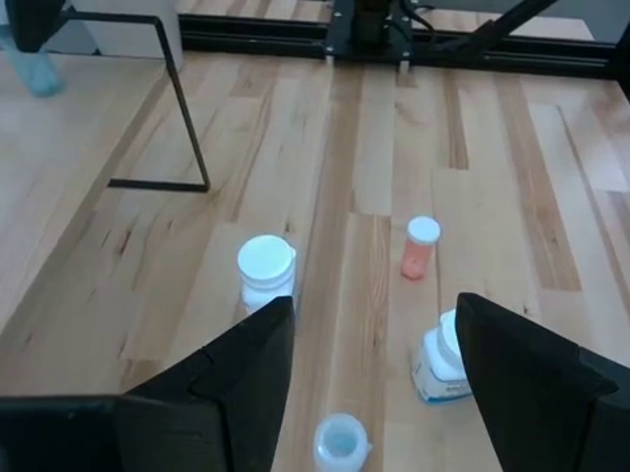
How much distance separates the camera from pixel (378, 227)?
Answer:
42.5 cm.
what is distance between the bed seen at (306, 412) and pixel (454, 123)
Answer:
No bed in this image.
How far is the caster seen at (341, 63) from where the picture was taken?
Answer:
Not in the image.
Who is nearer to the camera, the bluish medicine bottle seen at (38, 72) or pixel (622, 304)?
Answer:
The bluish medicine bottle seen at (38, 72).
